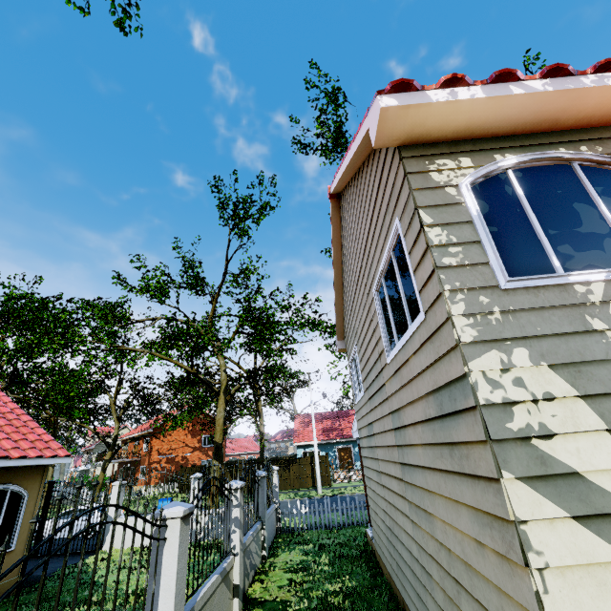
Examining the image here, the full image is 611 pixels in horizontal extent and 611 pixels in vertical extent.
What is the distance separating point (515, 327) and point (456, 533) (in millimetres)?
2090

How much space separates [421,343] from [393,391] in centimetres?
169

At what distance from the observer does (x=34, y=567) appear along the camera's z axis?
218 centimetres

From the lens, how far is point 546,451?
221 cm

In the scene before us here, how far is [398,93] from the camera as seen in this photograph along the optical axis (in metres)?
3.54

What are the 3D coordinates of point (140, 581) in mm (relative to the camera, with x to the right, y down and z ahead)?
(-4544, 7626, 8430)

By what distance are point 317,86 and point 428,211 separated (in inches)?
898

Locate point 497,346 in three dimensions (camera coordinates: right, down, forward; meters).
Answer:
(1.61, 0.34, 2.56)

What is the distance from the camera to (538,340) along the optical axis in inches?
101

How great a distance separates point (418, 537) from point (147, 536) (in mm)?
3511

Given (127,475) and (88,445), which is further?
(88,445)

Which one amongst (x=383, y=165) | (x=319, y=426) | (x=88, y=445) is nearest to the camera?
(x=383, y=165)

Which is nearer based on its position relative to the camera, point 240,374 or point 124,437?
point 240,374

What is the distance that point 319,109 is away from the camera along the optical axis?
2086 centimetres

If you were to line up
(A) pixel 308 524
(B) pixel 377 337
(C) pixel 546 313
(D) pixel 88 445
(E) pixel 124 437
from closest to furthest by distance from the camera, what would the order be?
(C) pixel 546 313 → (B) pixel 377 337 → (A) pixel 308 524 → (E) pixel 124 437 → (D) pixel 88 445

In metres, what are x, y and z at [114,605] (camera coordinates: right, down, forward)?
(-1.83, 2.87, 2.92)

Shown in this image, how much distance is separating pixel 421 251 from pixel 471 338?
1043 millimetres

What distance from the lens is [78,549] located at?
43.2 feet

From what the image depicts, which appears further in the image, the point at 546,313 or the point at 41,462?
the point at 41,462

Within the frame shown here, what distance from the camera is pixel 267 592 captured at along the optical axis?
7090 mm

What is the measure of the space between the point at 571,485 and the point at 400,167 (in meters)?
3.30

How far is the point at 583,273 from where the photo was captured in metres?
2.79

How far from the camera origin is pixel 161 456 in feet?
121
